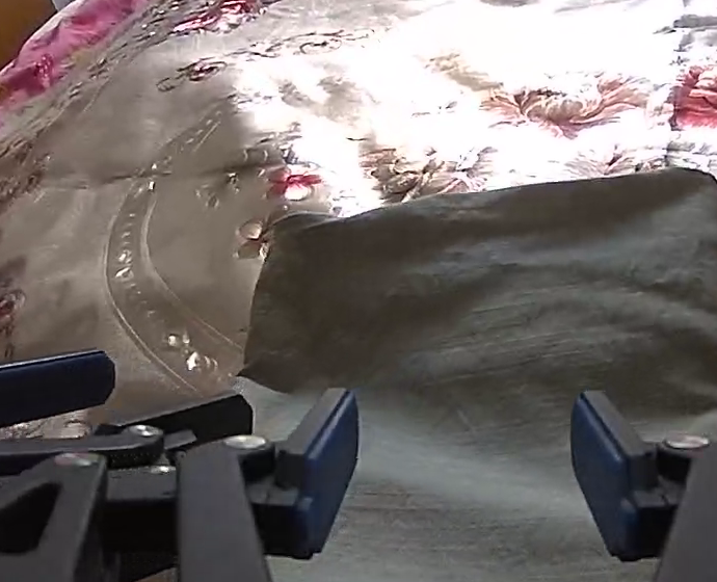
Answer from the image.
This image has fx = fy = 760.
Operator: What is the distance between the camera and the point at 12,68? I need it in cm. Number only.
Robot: 98.2
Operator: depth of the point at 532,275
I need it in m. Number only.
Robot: 0.294
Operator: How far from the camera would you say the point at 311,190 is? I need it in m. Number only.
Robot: 0.449
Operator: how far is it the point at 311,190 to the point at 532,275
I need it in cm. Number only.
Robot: 19.0
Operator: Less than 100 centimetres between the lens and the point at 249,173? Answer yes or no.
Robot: yes
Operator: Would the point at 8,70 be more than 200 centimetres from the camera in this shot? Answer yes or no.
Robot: no
